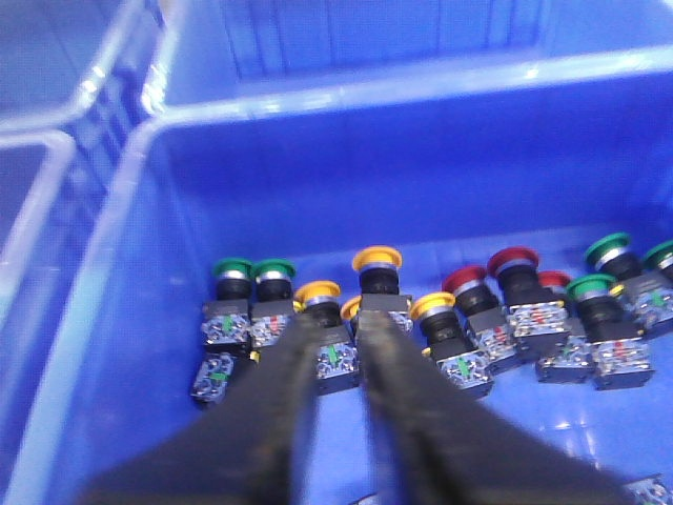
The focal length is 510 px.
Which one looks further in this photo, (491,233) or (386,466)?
(491,233)

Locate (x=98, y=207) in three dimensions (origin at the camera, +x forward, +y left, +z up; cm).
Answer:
(37.6, 17.3, 1.5)

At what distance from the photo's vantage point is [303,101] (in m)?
0.358

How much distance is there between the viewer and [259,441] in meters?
0.069

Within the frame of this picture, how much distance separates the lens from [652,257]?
402mm

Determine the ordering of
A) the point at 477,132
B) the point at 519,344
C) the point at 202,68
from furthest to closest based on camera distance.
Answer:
1. the point at 202,68
2. the point at 477,132
3. the point at 519,344

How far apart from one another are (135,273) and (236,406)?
9.51 inches

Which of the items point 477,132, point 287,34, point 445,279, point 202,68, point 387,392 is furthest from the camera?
point 287,34

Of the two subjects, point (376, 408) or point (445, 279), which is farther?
point (445, 279)

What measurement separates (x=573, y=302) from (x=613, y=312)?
0.027 m

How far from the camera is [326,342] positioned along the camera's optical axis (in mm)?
376

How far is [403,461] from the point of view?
0.257 feet

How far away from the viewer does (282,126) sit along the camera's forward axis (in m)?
0.360

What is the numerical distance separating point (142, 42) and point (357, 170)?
0.251 metres

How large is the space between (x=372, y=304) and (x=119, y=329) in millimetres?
164

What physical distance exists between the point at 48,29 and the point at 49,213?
0.391 m

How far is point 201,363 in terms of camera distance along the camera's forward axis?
1.295 feet

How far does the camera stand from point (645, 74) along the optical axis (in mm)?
352

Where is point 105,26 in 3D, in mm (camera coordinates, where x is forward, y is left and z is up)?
(598, 266, 232)

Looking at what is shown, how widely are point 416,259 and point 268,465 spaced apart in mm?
398

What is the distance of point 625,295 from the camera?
1.256 feet

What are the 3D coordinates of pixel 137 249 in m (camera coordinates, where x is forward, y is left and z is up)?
(0.307, 0.119, -0.012)

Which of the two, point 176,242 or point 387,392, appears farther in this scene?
point 176,242
